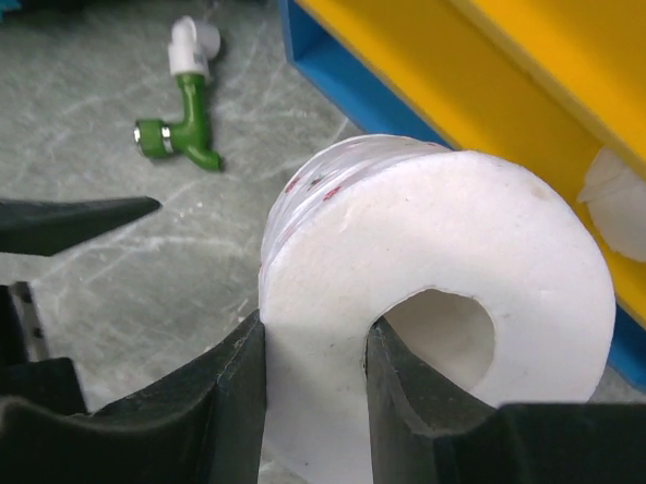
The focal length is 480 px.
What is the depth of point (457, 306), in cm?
14.4
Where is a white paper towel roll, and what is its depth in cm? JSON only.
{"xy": [642, 228], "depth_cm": 32.5}
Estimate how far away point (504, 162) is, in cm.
11.9
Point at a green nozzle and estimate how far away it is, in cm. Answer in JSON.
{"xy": [163, 138], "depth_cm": 46.8}
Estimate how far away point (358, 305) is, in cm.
12.8
